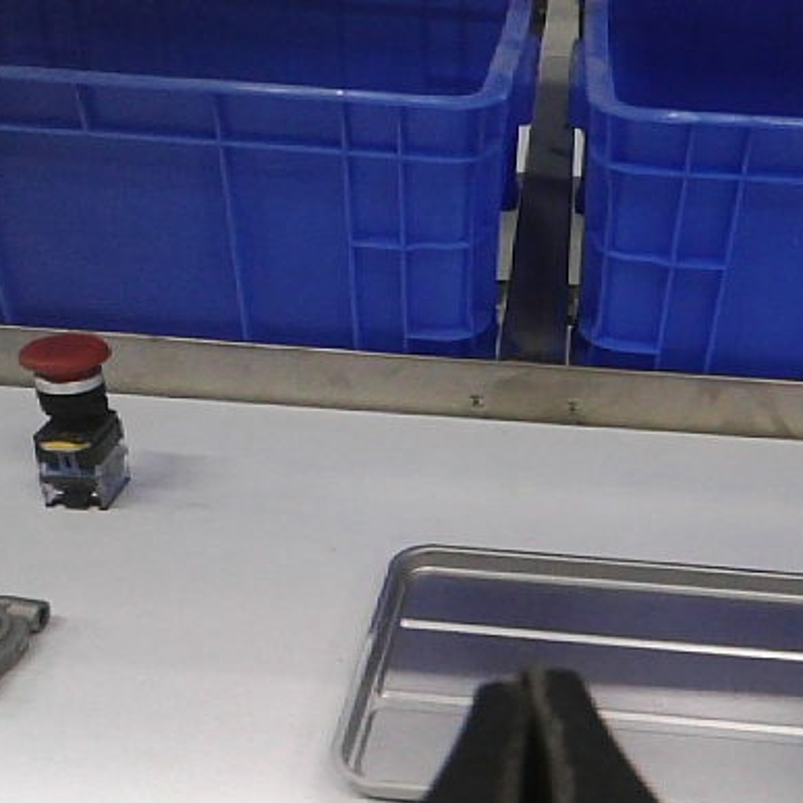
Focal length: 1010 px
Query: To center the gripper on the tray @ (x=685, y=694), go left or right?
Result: Right, judging by the image.
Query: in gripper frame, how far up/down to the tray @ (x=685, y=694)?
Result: Move 13.9 centimeters down.
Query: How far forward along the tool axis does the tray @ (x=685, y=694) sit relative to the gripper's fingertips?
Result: Estimated 22.9 centimeters.
